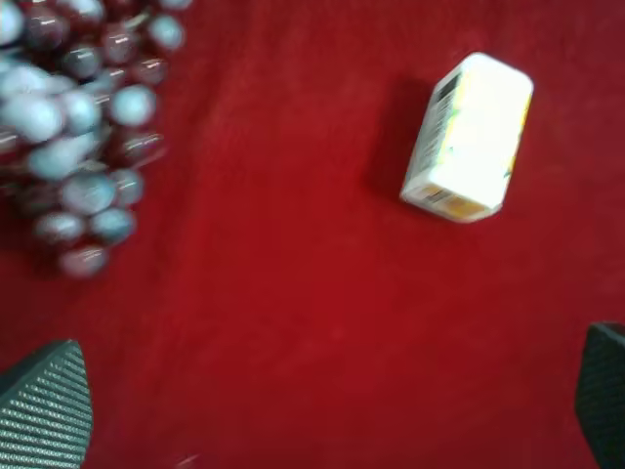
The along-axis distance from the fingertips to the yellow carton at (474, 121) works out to 21.1 centimeters.
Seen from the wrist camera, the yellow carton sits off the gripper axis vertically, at 0.3 centimeters up.
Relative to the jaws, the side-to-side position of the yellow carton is 8.2 centimeters to the right.
